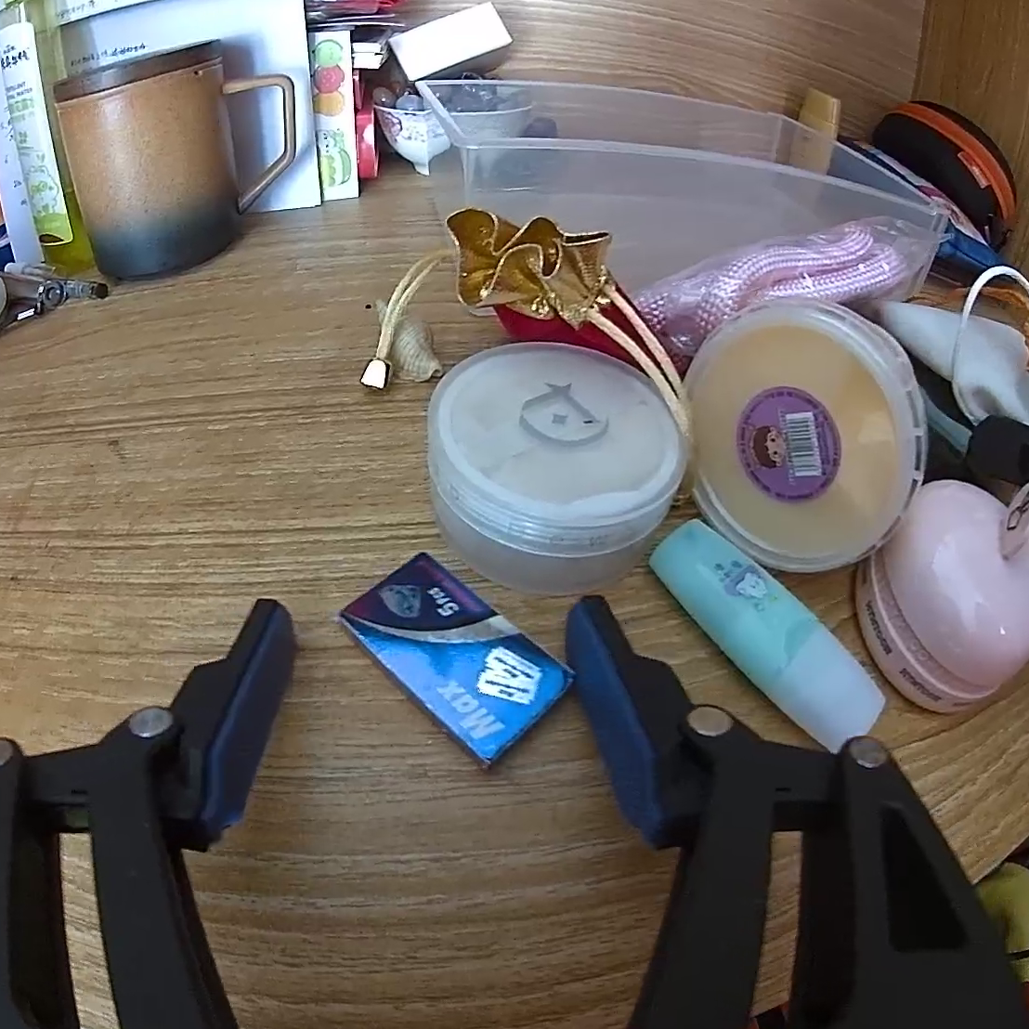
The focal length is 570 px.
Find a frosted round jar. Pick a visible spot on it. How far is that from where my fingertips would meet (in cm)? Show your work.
Where the fingertips would meet: pixel (430, 615), depth: about 13.1 cm
Frosted round jar: pixel (553, 466), depth: about 12.4 cm
Forward = object depth - fingertip depth = 12.4 - 13.1 = -0.7 cm
Right of the fingertips: about 2.7 cm
Down from the fingertips: about -3.5 cm
Distance = sqrt(forward^2 + right^2 + down^2) = sqrt((-0.7)^2 + 2.7^2 + (-3.5)^2) = 4.5 cm
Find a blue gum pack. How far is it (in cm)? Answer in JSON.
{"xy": [461, 670], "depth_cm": 11.5}
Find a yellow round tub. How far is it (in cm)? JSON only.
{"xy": [809, 434], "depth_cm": 11.6}
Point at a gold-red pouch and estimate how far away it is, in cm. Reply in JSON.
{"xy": [535, 267], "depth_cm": 13.4}
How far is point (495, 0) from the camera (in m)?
0.316
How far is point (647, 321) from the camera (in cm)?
16.6
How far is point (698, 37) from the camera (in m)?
0.326
